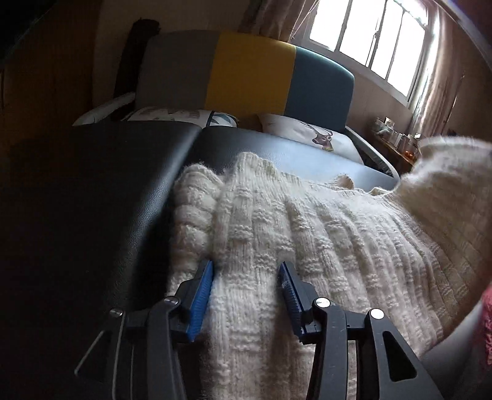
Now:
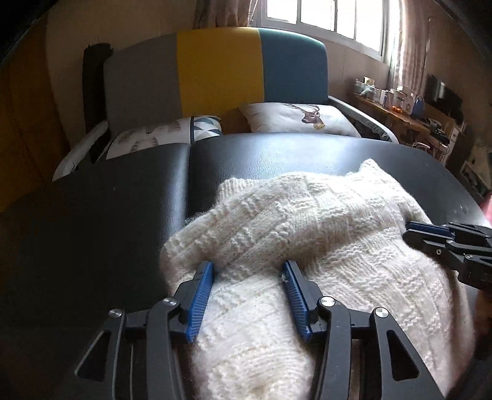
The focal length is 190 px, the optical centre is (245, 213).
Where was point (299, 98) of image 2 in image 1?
[316, 120]
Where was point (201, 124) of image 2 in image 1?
[219, 118]
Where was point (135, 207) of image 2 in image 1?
[138, 160]
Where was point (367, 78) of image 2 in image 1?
[388, 119]
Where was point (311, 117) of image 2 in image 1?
[322, 139]
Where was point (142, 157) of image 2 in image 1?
[158, 126]
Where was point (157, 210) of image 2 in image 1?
[156, 165]
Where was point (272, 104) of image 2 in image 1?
[289, 119]
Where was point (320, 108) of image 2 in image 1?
[334, 134]
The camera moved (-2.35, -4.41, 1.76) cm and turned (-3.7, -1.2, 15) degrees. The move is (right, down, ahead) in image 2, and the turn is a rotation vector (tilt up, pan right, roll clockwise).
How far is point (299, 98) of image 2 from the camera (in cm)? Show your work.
In image 1: (316, 120)
Lens distortion: too large to triangulate
Depth ≈ 78.0 cm
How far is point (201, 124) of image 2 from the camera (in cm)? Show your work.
In image 1: (219, 118)
Lens distortion: too large to triangulate
Depth ≈ 61.7 cm
